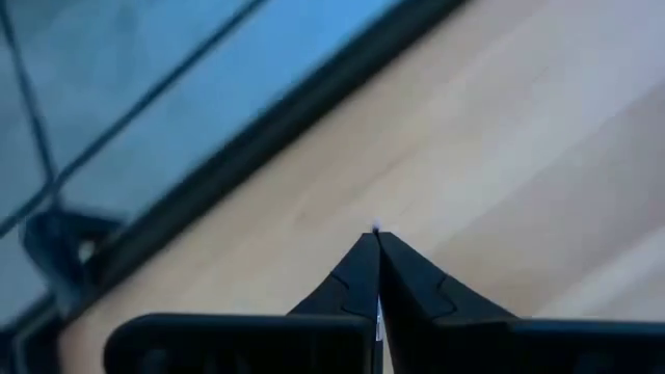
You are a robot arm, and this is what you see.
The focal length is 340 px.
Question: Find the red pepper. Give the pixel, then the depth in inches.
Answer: can't see any red pepper

